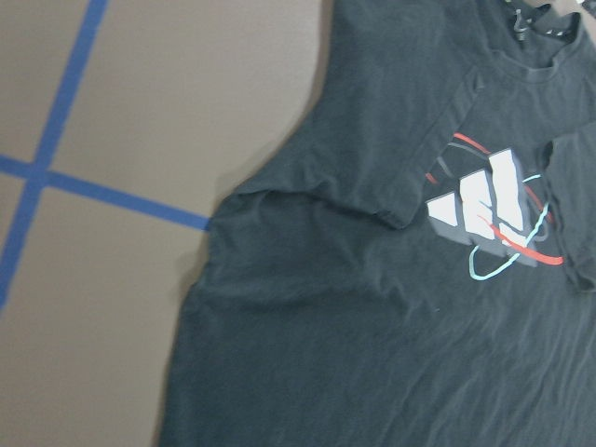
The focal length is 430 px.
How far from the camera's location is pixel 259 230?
313mm

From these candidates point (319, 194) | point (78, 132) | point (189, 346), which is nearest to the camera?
point (78, 132)

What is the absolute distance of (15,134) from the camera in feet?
0.807

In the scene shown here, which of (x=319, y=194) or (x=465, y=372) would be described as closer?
(x=319, y=194)

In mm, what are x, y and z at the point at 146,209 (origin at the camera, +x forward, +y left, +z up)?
(278, 97, 11)

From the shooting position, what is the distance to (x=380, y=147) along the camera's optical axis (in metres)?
0.365

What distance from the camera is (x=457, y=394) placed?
0.390 meters

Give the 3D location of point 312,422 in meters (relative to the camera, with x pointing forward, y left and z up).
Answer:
(0.320, -0.010, -0.145)

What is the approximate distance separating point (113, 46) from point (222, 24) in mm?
78

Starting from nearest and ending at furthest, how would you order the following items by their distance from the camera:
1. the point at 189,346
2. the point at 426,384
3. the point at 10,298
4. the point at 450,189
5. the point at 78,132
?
the point at 10,298, the point at 78,132, the point at 189,346, the point at 426,384, the point at 450,189

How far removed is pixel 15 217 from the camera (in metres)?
0.244

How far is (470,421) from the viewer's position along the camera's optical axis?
0.397 meters

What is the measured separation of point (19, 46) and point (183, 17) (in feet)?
0.339

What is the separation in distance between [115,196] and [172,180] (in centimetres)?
3.7

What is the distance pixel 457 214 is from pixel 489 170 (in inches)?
2.61

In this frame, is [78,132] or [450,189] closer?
[78,132]

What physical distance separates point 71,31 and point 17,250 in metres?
0.135

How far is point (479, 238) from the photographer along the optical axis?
0.415 metres

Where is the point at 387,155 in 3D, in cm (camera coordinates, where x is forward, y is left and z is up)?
(36.7, -7.6, 6.0)

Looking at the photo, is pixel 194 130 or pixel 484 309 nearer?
pixel 194 130

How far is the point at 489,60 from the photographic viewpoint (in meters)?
0.439

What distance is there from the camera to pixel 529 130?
18.46 inches

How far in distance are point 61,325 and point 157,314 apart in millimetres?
54
